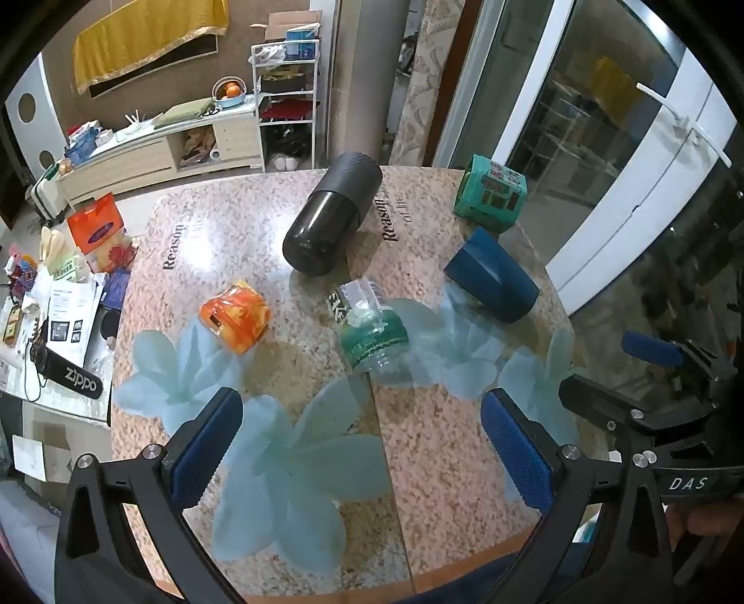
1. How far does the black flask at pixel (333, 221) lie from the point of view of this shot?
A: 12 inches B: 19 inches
A
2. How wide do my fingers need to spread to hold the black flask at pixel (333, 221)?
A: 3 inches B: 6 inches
A
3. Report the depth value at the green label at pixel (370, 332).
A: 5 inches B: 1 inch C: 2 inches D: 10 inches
D
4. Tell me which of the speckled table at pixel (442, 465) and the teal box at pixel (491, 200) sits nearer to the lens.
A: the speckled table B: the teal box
A
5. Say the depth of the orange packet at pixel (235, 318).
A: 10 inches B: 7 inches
A
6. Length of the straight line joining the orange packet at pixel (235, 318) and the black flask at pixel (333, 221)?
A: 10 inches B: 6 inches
B
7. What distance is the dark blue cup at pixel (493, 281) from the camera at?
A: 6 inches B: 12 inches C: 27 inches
B
